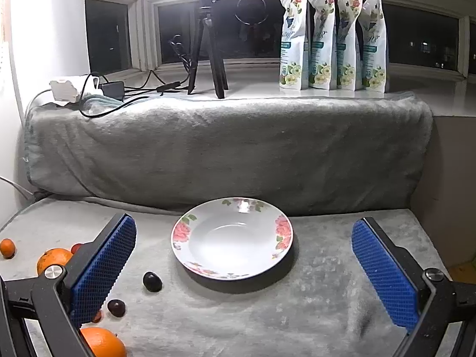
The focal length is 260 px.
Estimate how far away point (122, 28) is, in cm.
100.8
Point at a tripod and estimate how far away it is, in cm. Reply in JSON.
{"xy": [206, 20], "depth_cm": 46.8}
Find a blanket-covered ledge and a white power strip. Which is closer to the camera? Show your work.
Blanket-covered ledge: pixel (223, 147), depth: about 41.1 cm
White power strip: pixel (63, 90), depth: about 46.0 cm
Compare the depths: 41.1 < 46.0
Closer: blanket-covered ledge
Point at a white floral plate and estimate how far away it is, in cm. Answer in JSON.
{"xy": [232, 242], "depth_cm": 38.6}
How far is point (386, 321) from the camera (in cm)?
22.1
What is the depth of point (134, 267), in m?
0.337
